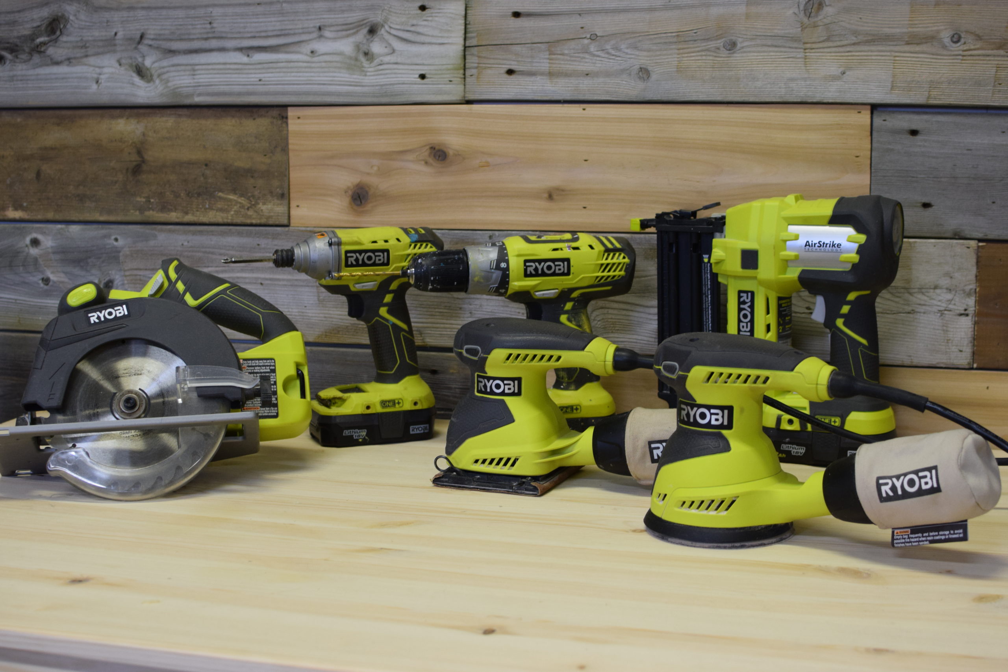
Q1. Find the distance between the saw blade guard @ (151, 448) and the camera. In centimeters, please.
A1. 118.6 centimeters.

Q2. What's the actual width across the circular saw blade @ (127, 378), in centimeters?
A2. 14.5 centimeters.

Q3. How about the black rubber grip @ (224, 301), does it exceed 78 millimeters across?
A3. Nope.

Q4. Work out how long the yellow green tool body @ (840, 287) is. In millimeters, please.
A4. 250 millimeters.

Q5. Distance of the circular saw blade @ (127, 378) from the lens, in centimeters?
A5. 119.1 centimeters.

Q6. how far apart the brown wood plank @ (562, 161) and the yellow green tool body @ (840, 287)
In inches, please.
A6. 13.7 inches.

